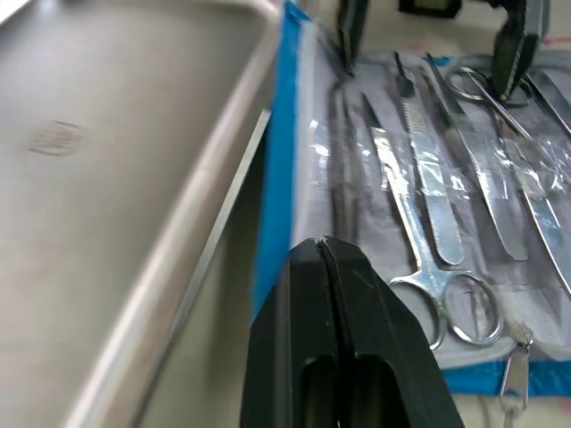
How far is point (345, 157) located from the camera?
142 mm

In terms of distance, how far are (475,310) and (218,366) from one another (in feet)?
0.290

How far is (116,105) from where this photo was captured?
0.188 meters

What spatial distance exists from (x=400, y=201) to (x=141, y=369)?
0.109 metres

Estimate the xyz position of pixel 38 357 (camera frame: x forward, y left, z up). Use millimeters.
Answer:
(124, 88, -51)

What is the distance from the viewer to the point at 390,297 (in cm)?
6.8

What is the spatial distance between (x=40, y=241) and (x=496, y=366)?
6.91 inches

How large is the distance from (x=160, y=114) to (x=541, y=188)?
0.181 m

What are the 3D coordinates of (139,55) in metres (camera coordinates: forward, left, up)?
(0.210, 0.087, 0.096)

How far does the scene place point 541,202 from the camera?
0.453ft

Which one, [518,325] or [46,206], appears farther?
[46,206]

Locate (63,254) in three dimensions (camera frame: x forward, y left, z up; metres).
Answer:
(0.143, 0.091, -0.016)

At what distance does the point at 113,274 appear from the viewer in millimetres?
140

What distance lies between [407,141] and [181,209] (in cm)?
10.4

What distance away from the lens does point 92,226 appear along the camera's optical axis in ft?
0.496

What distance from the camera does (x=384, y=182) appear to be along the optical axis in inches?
5.35

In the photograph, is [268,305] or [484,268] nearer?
[268,305]

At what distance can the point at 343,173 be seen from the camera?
0.136 m

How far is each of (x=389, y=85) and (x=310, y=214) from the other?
98 mm

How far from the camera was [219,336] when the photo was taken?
125 millimetres

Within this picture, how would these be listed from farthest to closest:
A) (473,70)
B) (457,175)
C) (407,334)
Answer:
(473,70) → (457,175) → (407,334)

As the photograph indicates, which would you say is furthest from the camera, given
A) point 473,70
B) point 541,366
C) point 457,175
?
point 473,70
